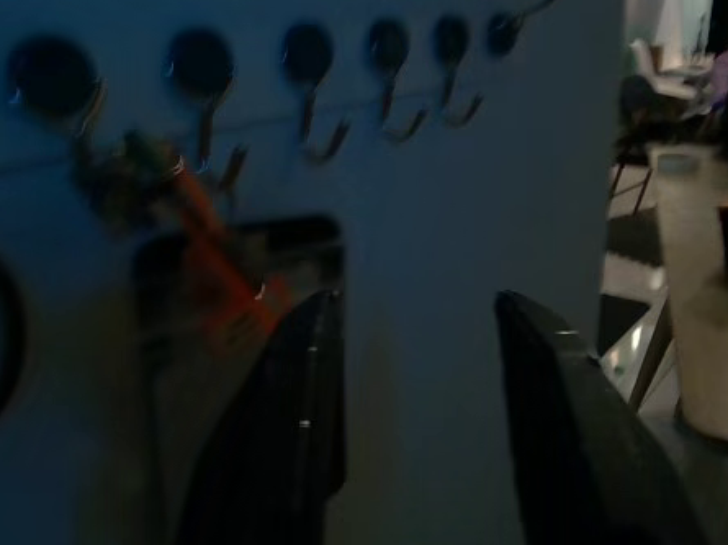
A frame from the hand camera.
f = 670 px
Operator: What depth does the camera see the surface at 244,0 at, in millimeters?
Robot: ~180 millimeters
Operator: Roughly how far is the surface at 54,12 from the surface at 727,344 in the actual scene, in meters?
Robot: ~0.64 meters
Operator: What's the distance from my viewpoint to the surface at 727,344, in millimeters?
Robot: ~622 millimeters
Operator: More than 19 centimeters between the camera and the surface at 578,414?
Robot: No
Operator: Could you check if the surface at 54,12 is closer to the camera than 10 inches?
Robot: Yes
